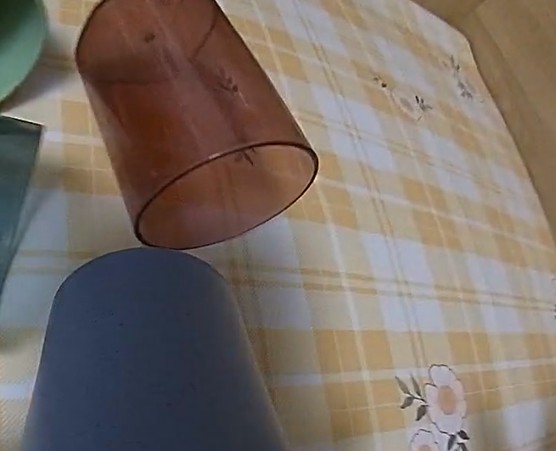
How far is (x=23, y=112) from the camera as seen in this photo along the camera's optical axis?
0.634 ft

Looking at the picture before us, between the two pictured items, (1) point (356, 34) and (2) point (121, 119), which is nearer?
(2) point (121, 119)

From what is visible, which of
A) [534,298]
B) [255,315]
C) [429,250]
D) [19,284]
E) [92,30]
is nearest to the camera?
[19,284]

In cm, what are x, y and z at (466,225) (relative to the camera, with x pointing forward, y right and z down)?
(35.9, 13.5, -0.5)

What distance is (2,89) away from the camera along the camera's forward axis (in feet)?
0.583

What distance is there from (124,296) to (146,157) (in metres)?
0.066

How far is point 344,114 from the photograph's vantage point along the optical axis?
1.073 ft

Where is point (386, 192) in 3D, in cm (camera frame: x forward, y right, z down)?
(31.2, 6.6, -2.1)

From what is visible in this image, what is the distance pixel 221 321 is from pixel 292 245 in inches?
5.14

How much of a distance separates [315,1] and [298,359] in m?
0.304

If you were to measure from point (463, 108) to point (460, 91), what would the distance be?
33 mm

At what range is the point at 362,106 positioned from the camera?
34.7 cm

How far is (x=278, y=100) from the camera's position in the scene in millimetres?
184

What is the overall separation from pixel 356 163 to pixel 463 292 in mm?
104

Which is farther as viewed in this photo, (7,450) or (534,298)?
(534,298)

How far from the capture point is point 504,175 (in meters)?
0.458

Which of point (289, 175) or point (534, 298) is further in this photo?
point (534, 298)

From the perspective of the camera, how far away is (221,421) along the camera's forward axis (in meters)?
0.086

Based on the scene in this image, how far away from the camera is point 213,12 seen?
195 mm

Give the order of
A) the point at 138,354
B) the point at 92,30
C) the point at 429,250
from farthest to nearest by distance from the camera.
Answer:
1. the point at 429,250
2. the point at 92,30
3. the point at 138,354

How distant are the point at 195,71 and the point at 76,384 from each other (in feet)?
0.374

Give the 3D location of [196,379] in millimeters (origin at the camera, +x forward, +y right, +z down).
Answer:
(92, -15, 28)

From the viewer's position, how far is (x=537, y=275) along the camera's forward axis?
16.11 inches
